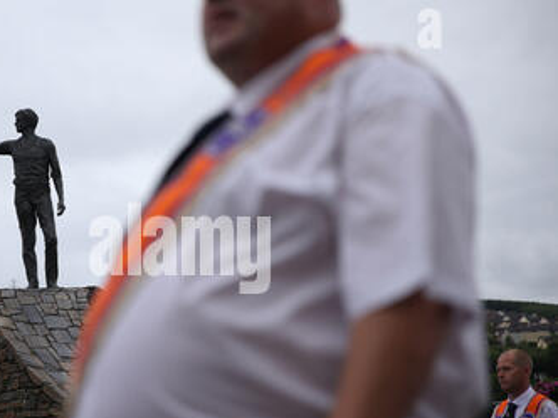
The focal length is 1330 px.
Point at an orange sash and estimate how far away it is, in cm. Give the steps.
Pixel: (194, 187)
Edges: (73, 381), (338, 42)
Size in the image = sqrt((338 - 73)^2 + (381 - 42)^2) = 430 px
Physical size: about 61.1 cm
Distance from the camera = focal length * physical size / size in the image = 1330 * 61.1 / 430 = 189.0 cm
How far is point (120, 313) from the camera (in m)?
1.89
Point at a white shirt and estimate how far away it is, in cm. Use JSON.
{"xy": [289, 338], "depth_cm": 181.7}
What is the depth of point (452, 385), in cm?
182.0
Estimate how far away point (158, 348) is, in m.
1.84
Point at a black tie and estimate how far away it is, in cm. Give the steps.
Pixel: (192, 146)
Edges: (153, 193), (226, 111)
Size in the image = sqrt((226 - 153)^2 + (193 - 111)^2) = 110 px
Physical size: about 16.4 cm
Distance from the camera = focal length * physical size / size in the image = 1330 * 16.4 / 110 = 198.3 cm
